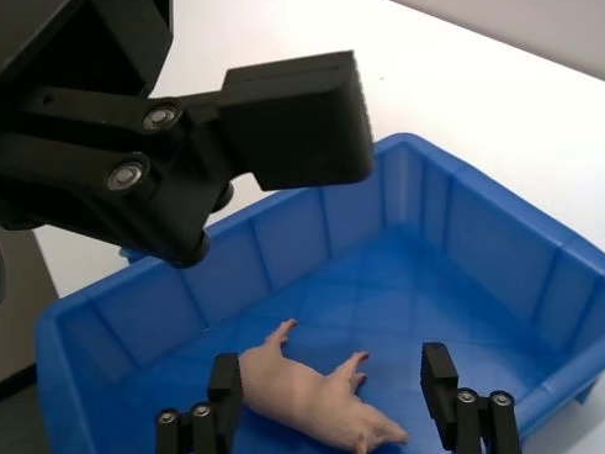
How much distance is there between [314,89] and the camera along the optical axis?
2.85 inches

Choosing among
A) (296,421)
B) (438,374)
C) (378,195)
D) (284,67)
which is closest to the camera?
(284,67)

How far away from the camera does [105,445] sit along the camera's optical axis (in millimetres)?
207

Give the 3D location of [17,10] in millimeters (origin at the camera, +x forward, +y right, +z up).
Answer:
(105, -60, 46)

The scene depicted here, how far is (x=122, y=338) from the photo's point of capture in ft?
0.89

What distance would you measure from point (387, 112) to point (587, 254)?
266mm

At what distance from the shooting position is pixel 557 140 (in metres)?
0.39

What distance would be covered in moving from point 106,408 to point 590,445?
0.24m

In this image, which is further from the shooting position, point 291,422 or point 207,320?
point 207,320

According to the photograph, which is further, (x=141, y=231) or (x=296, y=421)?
(x=296, y=421)

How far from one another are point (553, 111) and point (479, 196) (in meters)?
0.21

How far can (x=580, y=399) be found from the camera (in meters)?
0.24

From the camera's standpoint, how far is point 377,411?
0.762ft

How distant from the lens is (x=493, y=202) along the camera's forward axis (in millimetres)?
259

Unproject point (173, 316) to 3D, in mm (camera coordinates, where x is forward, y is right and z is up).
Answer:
(283, -75, -52)

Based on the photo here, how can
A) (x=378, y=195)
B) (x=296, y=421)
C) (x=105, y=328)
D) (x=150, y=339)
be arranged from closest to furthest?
(x=296, y=421)
(x=105, y=328)
(x=150, y=339)
(x=378, y=195)

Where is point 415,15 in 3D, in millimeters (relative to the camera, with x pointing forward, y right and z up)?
(586, 137, 255)

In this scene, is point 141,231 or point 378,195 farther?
point 378,195

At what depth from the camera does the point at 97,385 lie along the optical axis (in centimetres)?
25.5

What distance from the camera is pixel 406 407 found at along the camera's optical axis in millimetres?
256

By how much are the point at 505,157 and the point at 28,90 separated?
36.7 centimetres

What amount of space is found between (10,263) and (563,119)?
87.6 cm

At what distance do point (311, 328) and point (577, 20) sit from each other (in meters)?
0.39
